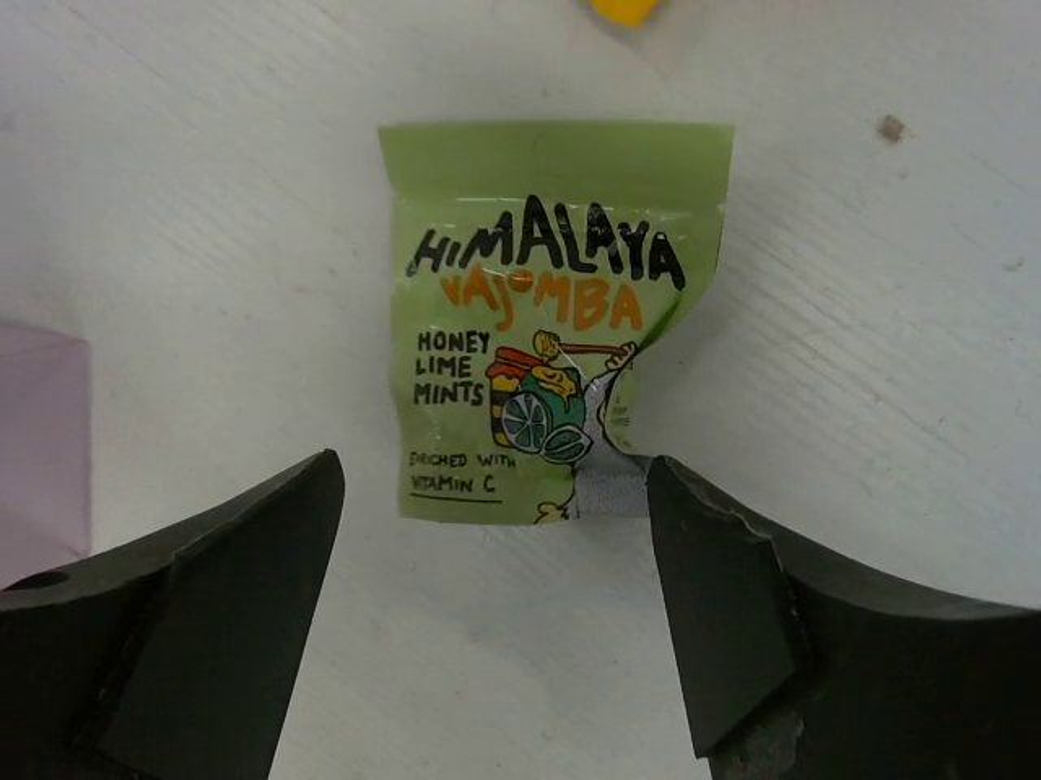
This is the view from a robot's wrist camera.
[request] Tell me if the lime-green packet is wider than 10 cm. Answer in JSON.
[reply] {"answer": false}
